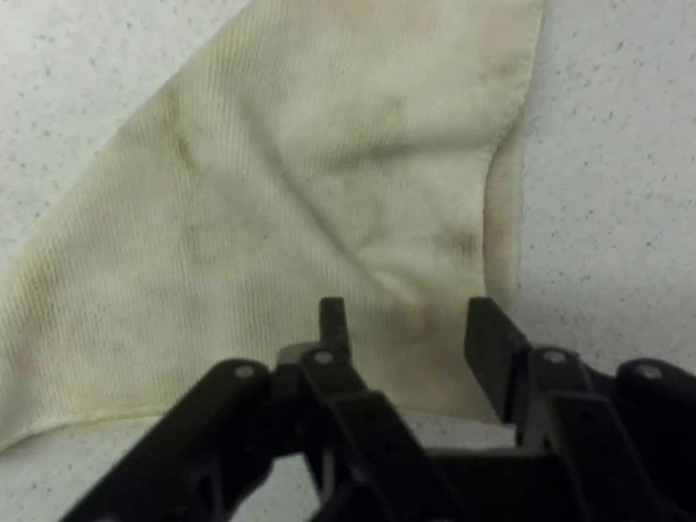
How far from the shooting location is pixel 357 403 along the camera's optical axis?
0.331 feet

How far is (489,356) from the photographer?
0.154 meters

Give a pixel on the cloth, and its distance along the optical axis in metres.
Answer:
[247,240], 0.213 metres

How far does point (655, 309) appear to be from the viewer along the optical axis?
0.265 metres

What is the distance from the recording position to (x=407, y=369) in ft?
0.757

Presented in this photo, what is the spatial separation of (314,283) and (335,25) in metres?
0.103

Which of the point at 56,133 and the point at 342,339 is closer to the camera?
the point at 342,339

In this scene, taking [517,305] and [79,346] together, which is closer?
[79,346]

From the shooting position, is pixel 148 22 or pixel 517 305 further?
pixel 517 305

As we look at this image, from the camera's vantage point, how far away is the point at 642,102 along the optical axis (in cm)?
24.5

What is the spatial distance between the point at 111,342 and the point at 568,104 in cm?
21.7

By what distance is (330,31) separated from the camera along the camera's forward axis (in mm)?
209

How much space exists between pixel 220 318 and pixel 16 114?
0.369ft

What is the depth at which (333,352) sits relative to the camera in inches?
5.03

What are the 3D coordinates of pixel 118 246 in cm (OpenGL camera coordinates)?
(-9.0, 0.6, -20.2)

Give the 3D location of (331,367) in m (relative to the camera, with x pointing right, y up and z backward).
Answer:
(-0.004, -0.024, -0.122)

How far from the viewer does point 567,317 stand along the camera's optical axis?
257 millimetres

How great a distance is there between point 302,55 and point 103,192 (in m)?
0.093
